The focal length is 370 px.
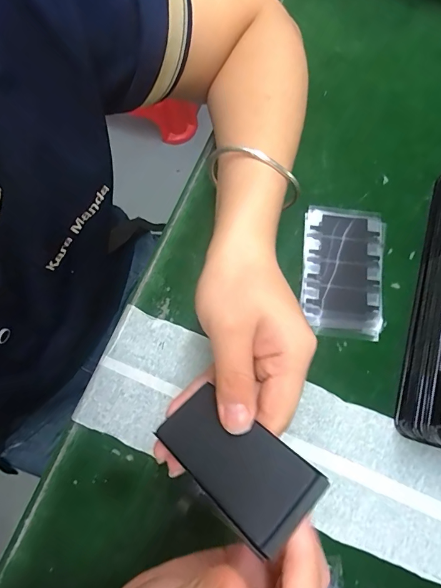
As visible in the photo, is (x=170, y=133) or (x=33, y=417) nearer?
(x=33, y=417)

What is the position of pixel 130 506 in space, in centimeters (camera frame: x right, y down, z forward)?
(-6.2, 14.6, 25.8)

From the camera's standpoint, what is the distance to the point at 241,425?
0.572 ft

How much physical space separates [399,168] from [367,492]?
26.4 centimetres

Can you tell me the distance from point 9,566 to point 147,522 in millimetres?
94

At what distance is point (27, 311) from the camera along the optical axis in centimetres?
28.4

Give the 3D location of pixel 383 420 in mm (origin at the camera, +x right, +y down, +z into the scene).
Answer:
(119, 92, 274)

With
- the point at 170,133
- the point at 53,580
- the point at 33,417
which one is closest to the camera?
the point at 53,580

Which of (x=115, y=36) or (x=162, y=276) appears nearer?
(x=115, y=36)

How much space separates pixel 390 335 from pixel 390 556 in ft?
0.49

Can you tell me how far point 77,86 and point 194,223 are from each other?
0.13 m

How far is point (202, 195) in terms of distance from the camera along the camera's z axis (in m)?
0.32

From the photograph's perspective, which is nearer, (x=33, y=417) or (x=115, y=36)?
(x=115, y=36)

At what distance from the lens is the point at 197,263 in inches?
11.99

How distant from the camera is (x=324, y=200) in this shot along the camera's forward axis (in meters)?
0.32

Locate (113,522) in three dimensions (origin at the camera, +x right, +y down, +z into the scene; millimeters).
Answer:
(-73, 156, 256)

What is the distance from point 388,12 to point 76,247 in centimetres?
40.0

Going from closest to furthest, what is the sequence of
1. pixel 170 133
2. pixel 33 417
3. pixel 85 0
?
pixel 85 0, pixel 33 417, pixel 170 133

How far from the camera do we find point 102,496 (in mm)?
260

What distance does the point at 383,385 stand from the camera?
11.05 inches

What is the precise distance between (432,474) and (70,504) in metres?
0.26

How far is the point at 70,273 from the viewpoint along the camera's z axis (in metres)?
0.30

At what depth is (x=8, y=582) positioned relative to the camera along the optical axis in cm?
24.5
